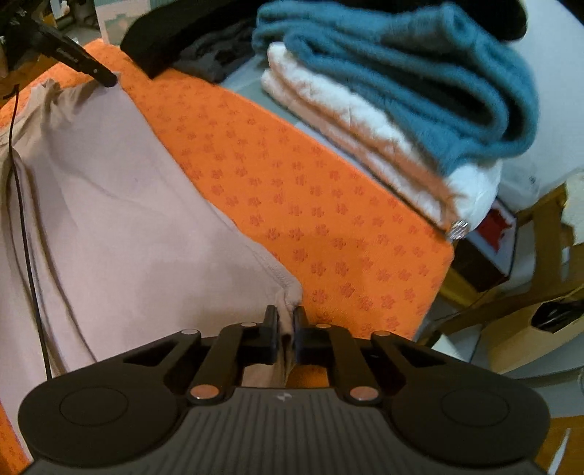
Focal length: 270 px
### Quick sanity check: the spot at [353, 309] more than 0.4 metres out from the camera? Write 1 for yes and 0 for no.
0

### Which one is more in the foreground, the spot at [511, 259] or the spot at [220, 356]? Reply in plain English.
The spot at [220, 356] sits closer.

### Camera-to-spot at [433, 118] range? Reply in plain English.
About 0.17 metres.

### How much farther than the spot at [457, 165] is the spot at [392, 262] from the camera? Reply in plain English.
Depth difference is 0.04 metres.

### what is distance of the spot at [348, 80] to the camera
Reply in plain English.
The camera is 0.20 metres from the spot at [348, 80].

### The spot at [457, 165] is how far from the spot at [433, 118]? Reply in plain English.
0.04 metres or so.

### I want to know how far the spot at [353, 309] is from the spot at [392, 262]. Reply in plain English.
That's roughly 0.05 metres.

